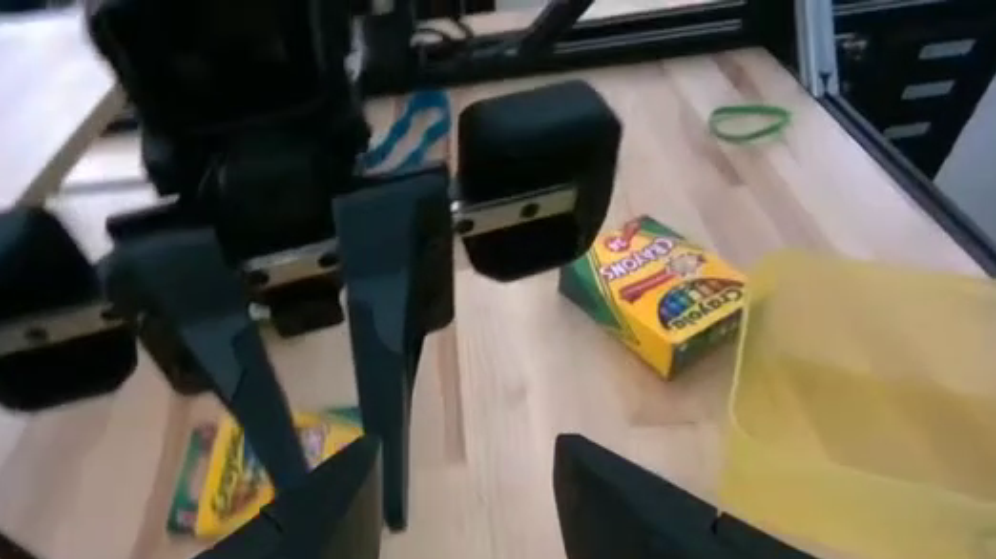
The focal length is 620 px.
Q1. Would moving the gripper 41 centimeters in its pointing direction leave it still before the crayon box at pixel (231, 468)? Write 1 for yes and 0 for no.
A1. 0

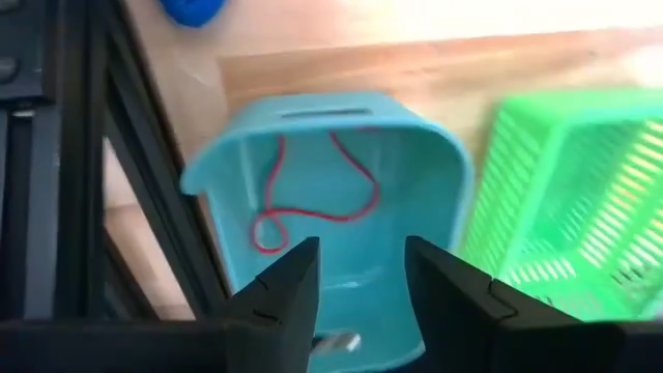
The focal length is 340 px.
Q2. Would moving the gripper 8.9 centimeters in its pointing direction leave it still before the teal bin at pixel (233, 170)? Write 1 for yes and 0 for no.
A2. 0

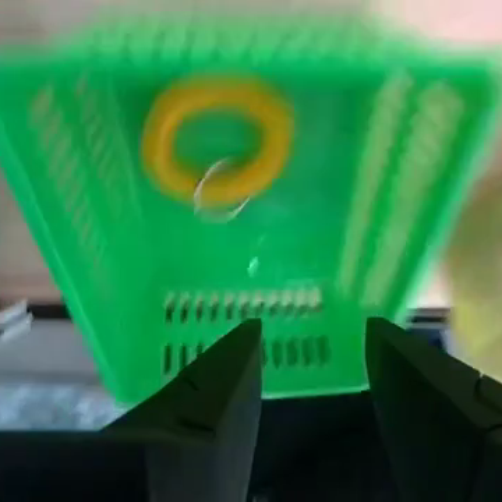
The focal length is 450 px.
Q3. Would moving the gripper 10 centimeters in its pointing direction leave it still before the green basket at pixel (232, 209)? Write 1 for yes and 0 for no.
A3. 0

